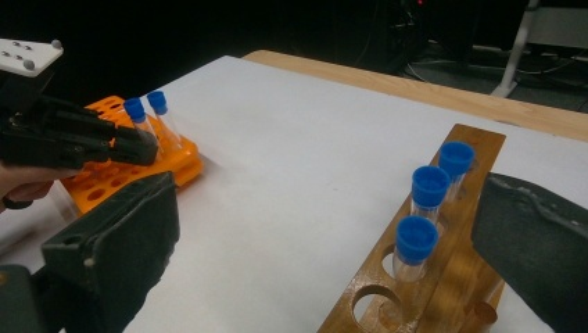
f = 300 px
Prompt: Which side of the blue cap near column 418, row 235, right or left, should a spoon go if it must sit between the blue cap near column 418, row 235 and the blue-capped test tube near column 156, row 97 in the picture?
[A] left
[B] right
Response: A

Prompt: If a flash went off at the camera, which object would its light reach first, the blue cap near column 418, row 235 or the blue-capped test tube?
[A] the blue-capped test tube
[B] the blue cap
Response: B

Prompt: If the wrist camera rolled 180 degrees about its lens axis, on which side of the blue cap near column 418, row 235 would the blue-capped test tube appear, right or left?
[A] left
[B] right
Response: B

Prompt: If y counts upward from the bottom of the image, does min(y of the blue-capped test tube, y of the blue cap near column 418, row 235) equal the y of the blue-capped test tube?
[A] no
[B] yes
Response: A

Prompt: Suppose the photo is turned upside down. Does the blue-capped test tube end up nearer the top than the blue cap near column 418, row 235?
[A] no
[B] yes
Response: A

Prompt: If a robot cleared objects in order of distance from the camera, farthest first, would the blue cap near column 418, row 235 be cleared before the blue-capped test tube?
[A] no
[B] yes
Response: A

